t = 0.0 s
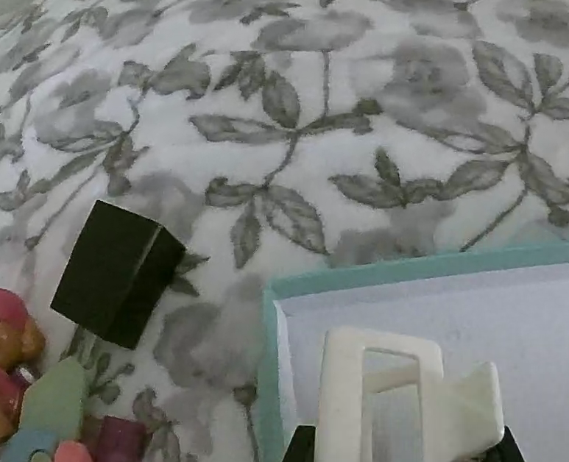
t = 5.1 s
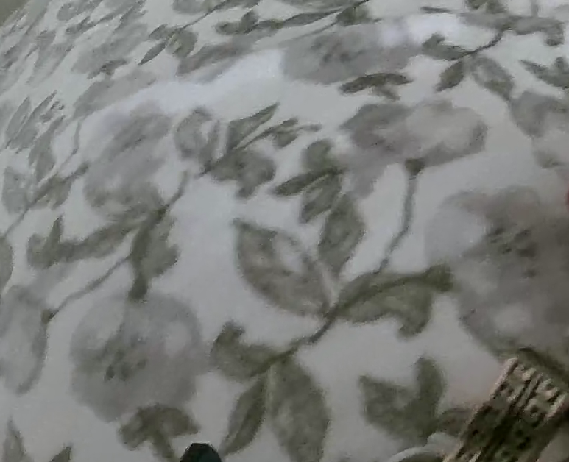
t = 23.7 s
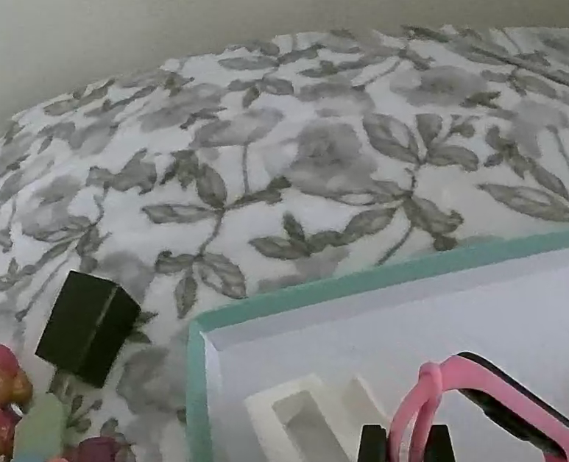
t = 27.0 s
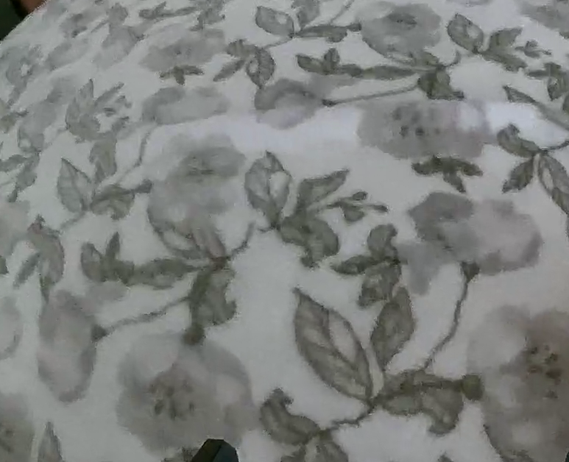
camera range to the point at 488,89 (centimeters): 25
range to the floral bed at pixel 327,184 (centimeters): 23
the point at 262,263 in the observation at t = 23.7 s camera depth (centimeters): 24
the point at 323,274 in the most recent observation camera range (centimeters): 21
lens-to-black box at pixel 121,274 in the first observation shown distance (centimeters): 17
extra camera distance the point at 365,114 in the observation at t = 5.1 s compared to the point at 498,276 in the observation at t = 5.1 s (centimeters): 6
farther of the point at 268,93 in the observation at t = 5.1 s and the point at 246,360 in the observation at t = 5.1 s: point at 268,93 in the observation at t = 5.1 s
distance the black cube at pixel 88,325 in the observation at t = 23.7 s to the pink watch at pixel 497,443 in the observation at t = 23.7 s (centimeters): 20
